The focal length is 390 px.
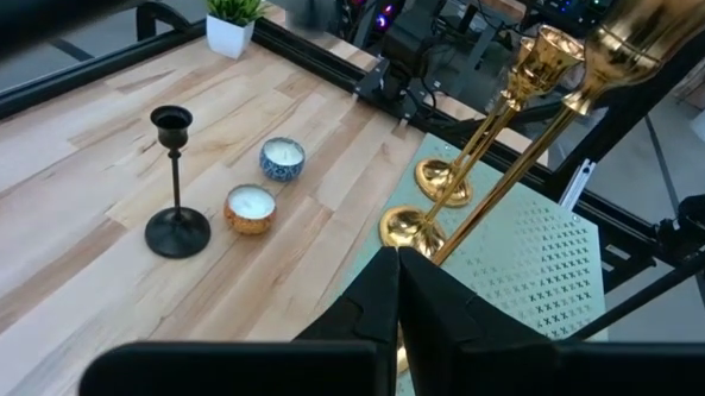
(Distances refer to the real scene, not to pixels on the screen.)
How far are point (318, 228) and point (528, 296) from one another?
0.282 m

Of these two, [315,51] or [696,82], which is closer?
[315,51]

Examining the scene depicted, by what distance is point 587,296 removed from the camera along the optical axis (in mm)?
383

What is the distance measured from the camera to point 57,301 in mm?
375

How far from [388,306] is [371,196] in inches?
21.64

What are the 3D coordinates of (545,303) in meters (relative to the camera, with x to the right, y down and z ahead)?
(0.187, 0.103, 0.366)

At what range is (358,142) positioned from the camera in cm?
70.5

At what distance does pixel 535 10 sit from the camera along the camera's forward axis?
1921mm

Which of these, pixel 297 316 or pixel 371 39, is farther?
pixel 371 39

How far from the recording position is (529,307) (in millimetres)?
357

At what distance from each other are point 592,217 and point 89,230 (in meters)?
0.822

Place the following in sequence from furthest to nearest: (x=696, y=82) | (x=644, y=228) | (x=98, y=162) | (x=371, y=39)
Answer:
(x=696, y=82)
(x=371, y=39)
(x=644, y=228)
(x=98, y=162)

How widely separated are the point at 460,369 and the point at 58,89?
2.226ft

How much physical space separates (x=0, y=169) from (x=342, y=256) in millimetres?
412

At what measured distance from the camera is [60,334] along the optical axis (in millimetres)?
358

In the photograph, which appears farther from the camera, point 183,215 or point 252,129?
point 252,129

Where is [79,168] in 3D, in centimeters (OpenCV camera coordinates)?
(-33.9, -3.7, 48.3)

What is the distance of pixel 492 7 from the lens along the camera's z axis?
1807 millimetres

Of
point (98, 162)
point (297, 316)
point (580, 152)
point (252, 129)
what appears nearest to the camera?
point (297, 316)

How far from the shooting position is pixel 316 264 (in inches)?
19.62

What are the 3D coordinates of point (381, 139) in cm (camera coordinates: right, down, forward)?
(5.5, -11.1, 73.4)

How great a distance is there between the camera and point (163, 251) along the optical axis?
435 millimetres

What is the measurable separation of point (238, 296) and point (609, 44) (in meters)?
0.413
